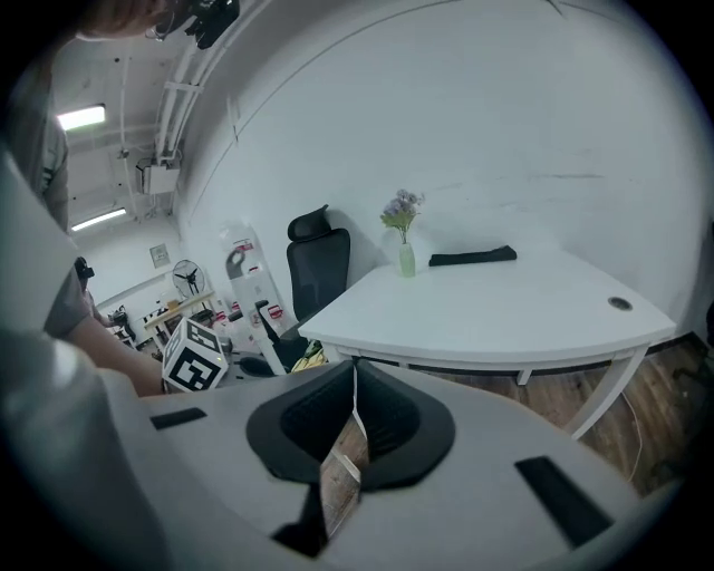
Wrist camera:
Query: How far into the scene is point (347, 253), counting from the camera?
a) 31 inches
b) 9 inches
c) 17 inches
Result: a)
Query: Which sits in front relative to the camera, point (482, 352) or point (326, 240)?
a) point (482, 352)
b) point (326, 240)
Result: a)
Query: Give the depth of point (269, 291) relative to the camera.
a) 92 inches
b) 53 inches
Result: b)
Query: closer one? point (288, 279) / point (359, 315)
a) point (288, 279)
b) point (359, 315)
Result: b)
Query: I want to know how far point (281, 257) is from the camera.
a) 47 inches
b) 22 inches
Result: a)
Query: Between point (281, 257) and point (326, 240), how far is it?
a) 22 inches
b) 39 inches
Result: a)
